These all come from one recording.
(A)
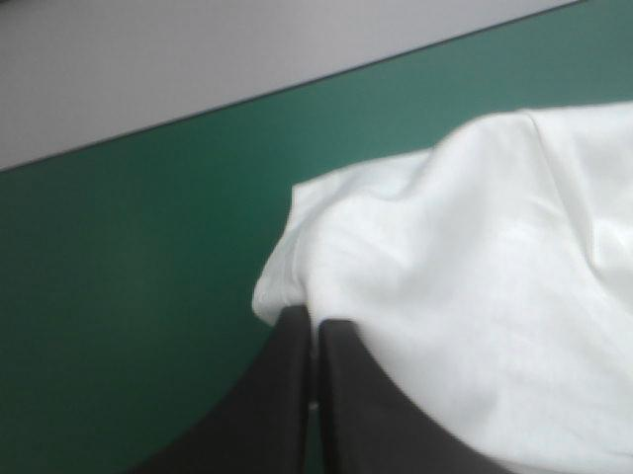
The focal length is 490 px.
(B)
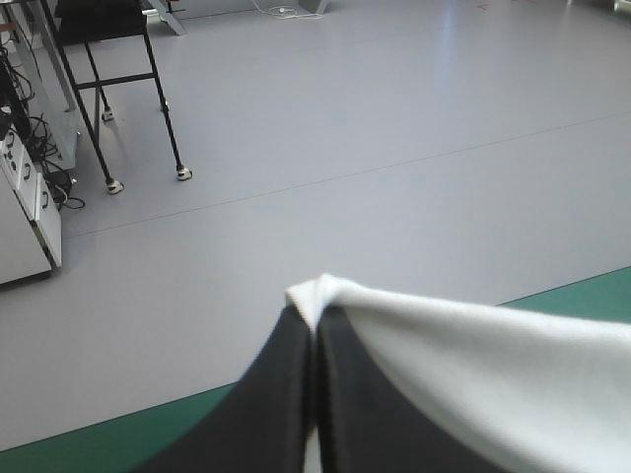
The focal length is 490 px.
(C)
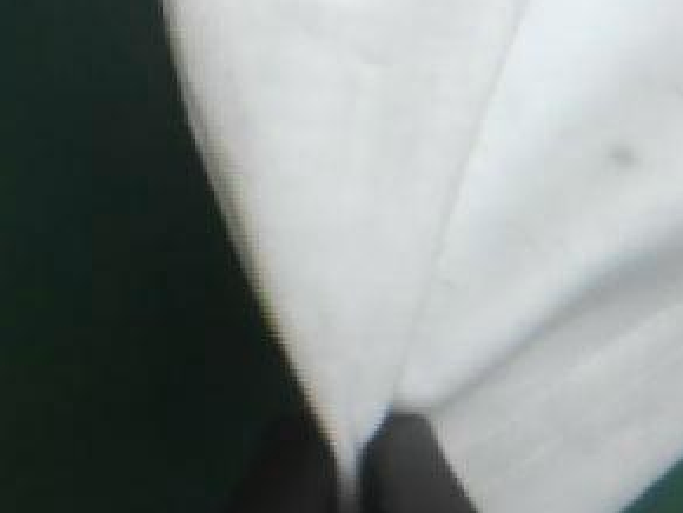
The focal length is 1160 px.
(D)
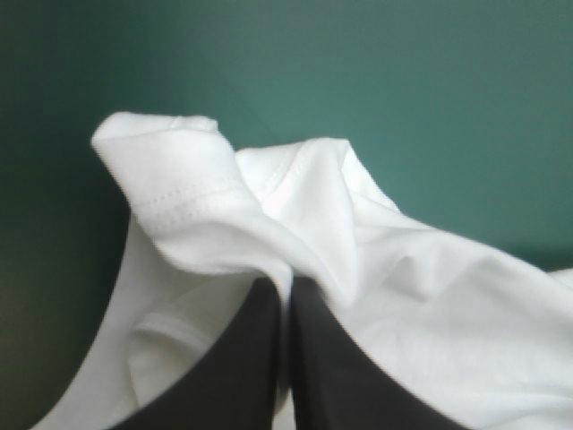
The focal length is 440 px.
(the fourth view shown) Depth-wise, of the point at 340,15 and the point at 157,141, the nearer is the point at 157,141.
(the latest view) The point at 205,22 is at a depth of six inches.
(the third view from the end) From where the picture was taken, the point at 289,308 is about four inches away.
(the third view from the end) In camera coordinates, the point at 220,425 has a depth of three inches.
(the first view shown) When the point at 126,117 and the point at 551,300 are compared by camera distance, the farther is the point at 126,117.
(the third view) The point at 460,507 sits four inches from the camera.
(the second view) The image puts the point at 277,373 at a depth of three inches.
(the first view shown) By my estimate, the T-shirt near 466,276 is seven inches from the camera.
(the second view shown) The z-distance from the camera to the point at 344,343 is four inches.
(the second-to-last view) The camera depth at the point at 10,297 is seven inches.
